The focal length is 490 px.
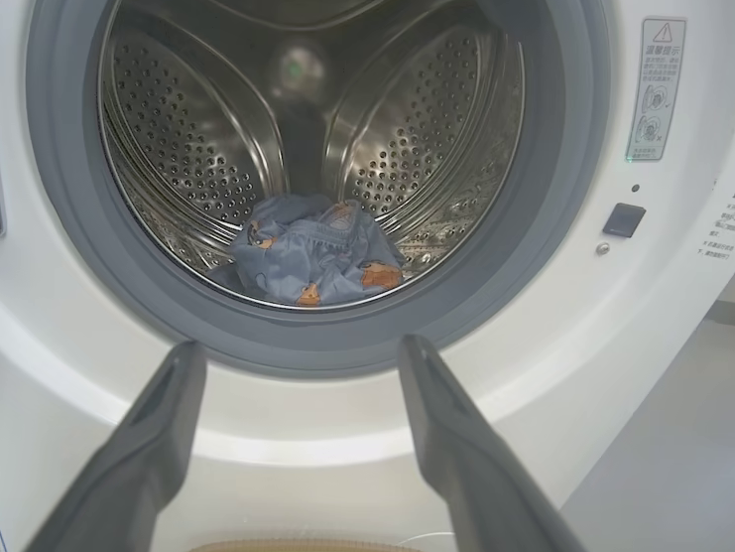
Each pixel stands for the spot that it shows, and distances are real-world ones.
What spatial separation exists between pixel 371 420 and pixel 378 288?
4.31 inches

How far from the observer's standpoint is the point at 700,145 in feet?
0.96

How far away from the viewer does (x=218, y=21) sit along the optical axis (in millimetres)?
474

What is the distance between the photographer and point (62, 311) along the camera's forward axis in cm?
28.2

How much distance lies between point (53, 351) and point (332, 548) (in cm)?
27.4

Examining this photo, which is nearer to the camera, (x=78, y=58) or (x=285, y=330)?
(x=78, y=58)

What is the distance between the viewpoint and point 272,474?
37.6 cm

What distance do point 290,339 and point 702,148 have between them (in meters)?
0.28

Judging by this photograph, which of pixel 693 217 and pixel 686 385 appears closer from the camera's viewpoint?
pixel 693 217

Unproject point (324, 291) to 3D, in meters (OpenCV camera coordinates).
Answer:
(-0.037, 0.014, 0.417)

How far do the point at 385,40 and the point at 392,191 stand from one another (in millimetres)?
184

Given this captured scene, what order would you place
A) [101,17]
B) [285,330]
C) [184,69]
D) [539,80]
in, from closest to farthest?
[101,17], [539,80], [285,330], [184,69]

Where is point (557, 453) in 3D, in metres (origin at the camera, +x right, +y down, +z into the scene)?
(0.156, 0.146, 0.417)

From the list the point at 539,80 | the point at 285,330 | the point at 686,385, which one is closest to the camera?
the point at 539,80

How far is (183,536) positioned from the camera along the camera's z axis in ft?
1.32

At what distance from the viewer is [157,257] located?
0.31 meters

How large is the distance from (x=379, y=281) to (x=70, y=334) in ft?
0.81

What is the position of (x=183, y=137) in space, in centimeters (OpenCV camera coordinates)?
(-20.6, -15.5, 51.6)

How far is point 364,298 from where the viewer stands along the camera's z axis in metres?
0.41

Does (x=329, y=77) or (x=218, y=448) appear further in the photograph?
(x=329, y=77)

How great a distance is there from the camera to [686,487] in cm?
76.9

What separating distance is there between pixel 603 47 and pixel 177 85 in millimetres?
412

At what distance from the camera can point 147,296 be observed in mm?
291
